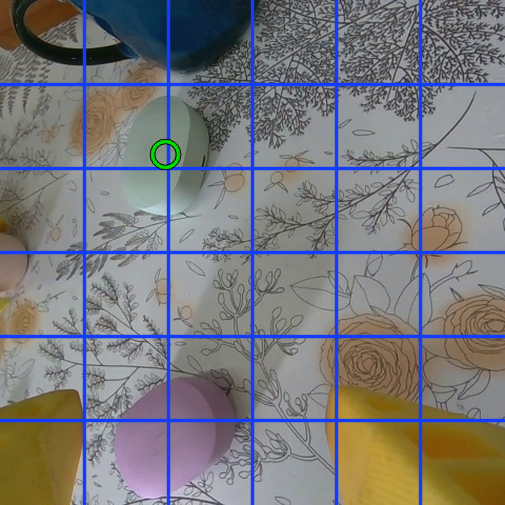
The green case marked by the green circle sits 20cm from the camera.
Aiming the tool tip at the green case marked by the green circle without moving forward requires 2cm left and 3cm up.
